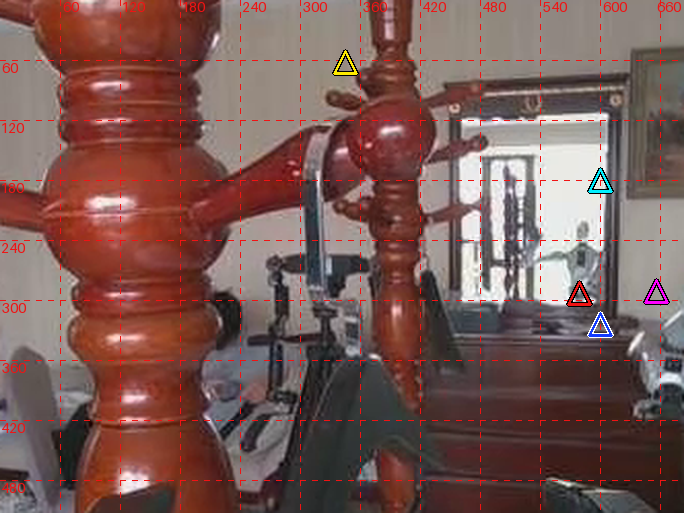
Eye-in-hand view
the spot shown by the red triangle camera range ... 3.48 m
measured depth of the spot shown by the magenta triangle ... 3.43 m
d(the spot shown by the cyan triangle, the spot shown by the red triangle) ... 0.48 m
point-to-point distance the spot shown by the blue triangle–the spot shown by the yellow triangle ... 1.58 m
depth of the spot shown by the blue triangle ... 3.28 m
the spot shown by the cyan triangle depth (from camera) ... 3.43 m
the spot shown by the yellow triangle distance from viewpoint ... 3.68 m
